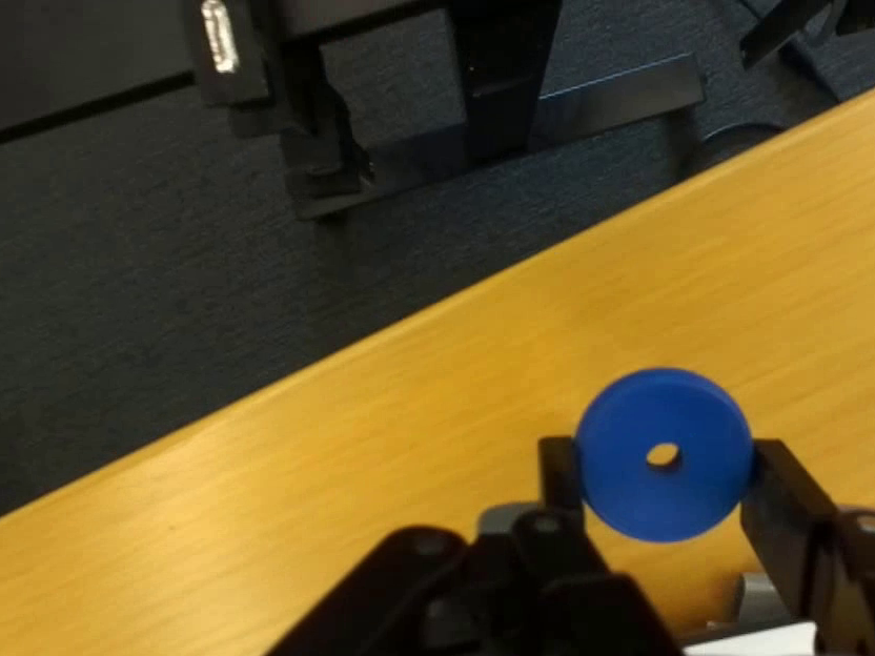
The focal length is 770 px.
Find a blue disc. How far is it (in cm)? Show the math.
Location: (668, 507)
Edges: (657, 368), (675, 541)
Span in pixels = √((675 - 657)² + (541 - 368)²) = 174 px
Actual span ≈ 3.7 cm
Depth = focal length × actual span / span in pixels = 770 × 3.7 / 174 = 16.4 cm
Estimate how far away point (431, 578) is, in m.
0.110
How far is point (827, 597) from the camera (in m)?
0.127
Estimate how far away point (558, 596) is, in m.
0.100
